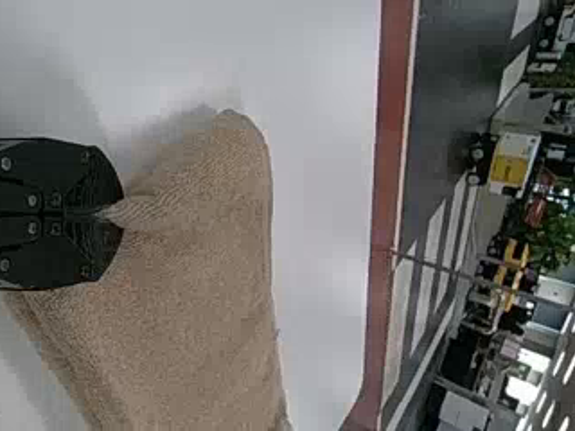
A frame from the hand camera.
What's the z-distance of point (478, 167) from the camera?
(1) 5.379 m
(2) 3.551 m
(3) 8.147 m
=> 1
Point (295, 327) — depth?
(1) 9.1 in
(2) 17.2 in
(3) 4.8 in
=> 2
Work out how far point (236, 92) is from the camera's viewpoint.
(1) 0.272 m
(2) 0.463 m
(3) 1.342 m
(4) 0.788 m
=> 1
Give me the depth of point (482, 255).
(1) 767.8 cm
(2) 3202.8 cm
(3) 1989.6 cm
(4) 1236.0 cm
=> 1
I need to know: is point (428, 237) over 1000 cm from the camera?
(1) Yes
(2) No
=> 2
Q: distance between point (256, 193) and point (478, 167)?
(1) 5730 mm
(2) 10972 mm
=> 1
